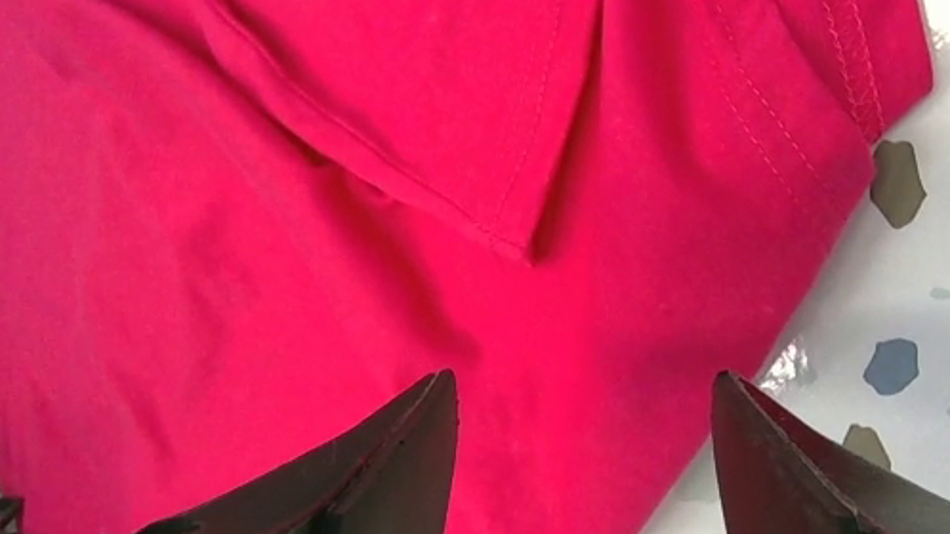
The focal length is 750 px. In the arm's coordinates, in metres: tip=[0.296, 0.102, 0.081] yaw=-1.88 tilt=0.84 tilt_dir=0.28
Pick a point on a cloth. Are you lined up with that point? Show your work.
Cloth: pixel (342, 115)
Where the gripper would land if lowered straight down: (687, 336)
Gap right in the picture: about -0.131 m
Gap up in the picture: about 0.057 m
Picture right, in the arm's axes = (cos(yaw), sin(yaw)) = (cos(-1.88), sin(-1.88)) = (-0.304, -0.953)
Picture up, in the arm's axes = (-sin(yaw), cos(yaw)) = (0.953, -0.304)
Move = gap right * picture right + gap up * picture up = -0.131 * (-0.304, -0.953) + 0.057 * (0.953, -0.304) = (0.094, 0.108) m
Target = tip + move = (0.296, 0.102) + (0.094, 0.108) = (0.390, 0.210) m
Distance to move = sqrt(0.094^2 + 0.108^2) = 0.143 m
Lined up (within 0.02 m)? 0.143 >= 0.02, so no
